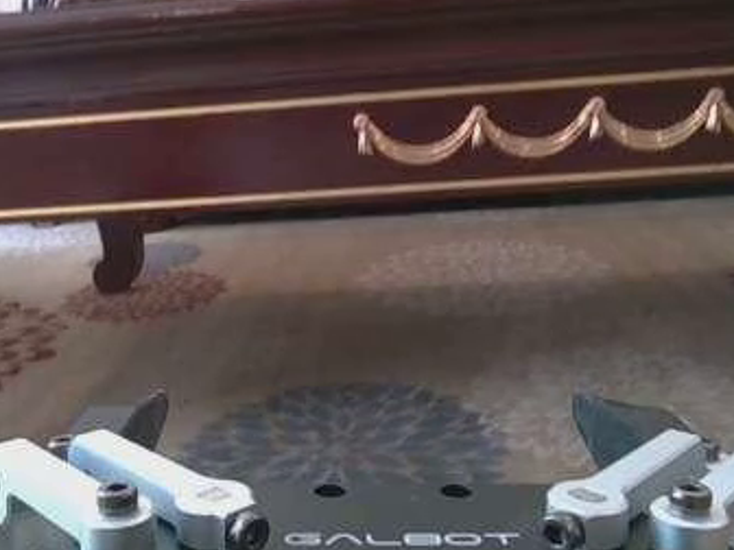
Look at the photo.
(1) Tell me the distance from the camera to the spot at pixel (x=22, y=293).
(A) 166.2 cm
(B) 345.7 cm
(C) 719.1 cm
(D) 1495.8 cm
Solution: (A) 166.2 cm
(2) Guess how far the spot at pixel (x=468, y=57) is from the lens.
(A) 43.6 cm
(B) 79.1 cm
Solution: (B) 79.1 cm
(3) What is the depth value of the spot at pixel (x=389, y=36)?
(A) 119.2 cm
(B) 181.8 cm
(C) 78.1 cm
Solution: (C) 78.1 cm
(4) The spot at pixel (x=103, y=44) or the spot at pixel (x=400, y=282): which one is farther away from the camera?
(A) the spot at pixel (x=103, y=44)
(B) the spot at pixel (x=400, y=282)
Solution: (B) the spot at pixel (x=400, y=282)
